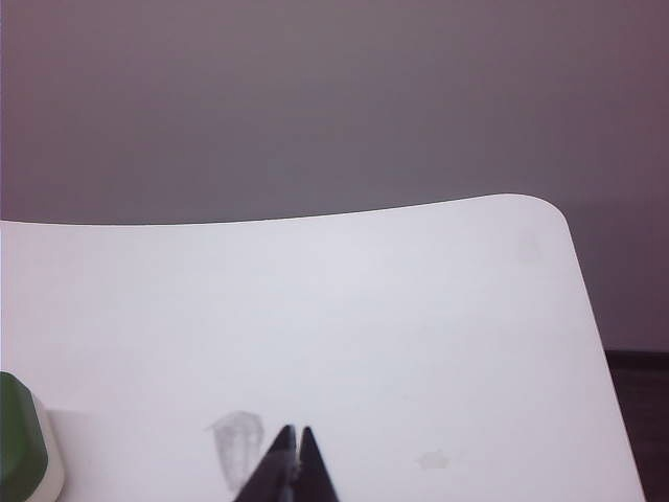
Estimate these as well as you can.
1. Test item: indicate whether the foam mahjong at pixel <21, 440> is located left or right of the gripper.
Left.
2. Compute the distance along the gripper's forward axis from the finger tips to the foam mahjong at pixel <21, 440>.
11.5 centimetres.
